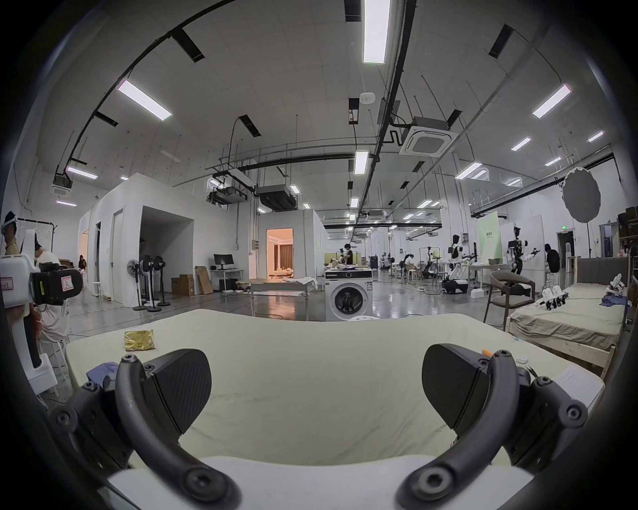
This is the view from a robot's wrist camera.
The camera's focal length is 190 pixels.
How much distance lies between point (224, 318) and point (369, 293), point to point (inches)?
65.2 in
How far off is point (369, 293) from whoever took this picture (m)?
2.220 m
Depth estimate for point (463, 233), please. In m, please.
5.696 m
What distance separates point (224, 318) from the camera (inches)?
44.9 in
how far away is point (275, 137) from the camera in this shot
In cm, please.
562.9 cm
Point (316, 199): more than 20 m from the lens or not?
no
